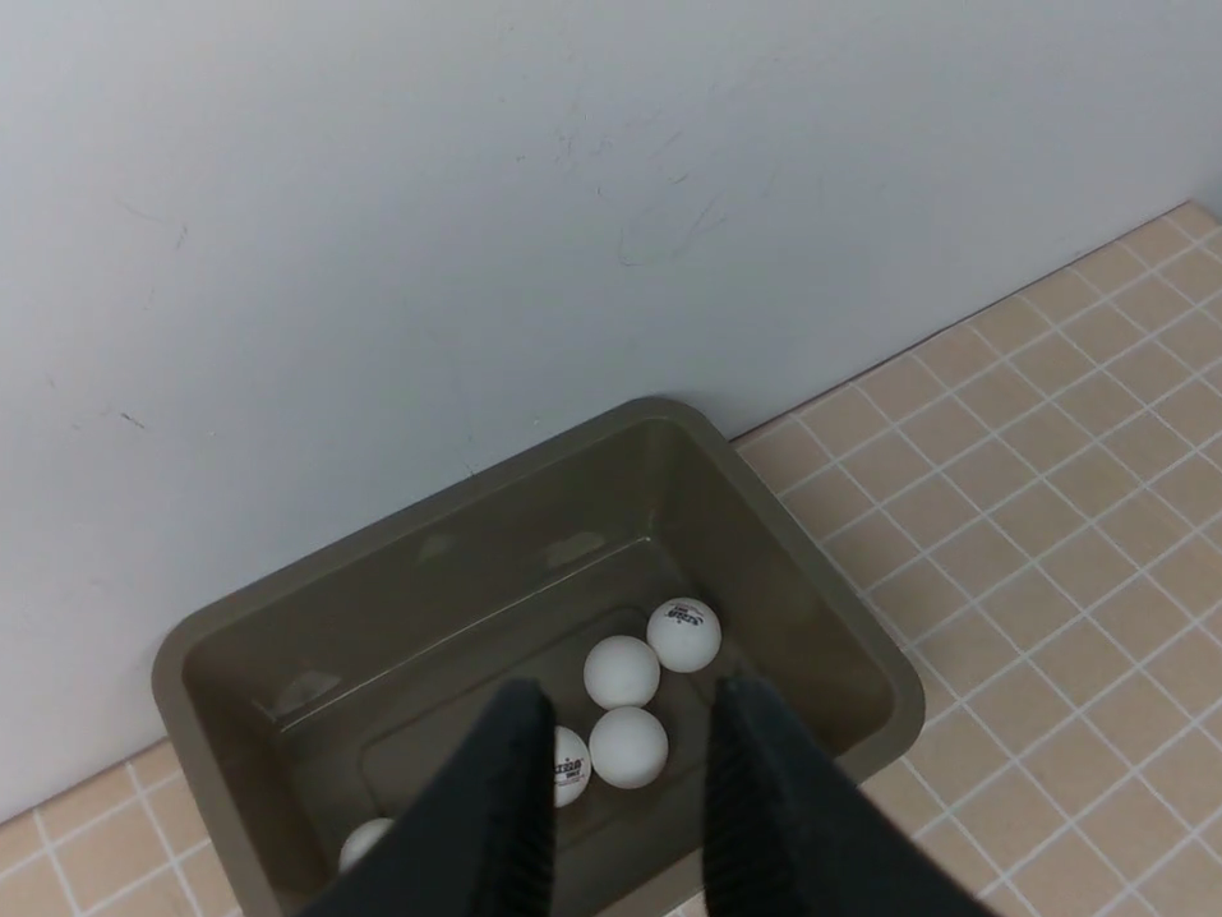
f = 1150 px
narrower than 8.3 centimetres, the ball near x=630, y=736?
Yes.
